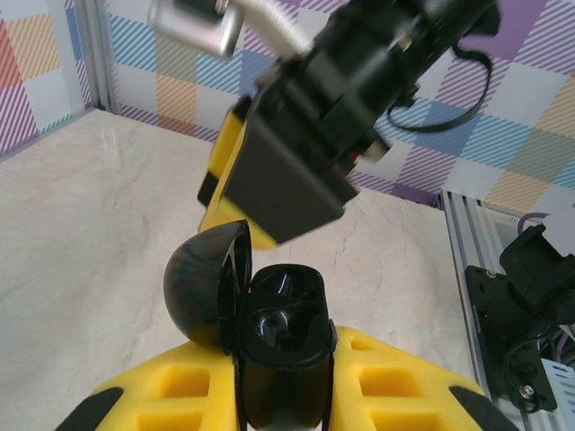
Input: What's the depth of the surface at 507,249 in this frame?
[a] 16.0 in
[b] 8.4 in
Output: [a] 16.0 in
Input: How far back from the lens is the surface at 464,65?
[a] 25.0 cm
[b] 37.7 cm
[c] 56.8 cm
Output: [c] 56.8 cm
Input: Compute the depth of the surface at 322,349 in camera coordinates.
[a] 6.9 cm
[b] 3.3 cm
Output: [a] 6.9 cm
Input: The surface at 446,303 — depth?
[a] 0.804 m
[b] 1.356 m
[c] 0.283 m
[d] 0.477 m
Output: [d] 0.477 m
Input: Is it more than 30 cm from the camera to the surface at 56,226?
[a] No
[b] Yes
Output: [b] Yes
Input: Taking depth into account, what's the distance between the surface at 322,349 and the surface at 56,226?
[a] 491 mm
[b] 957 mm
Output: [a] 491 mm
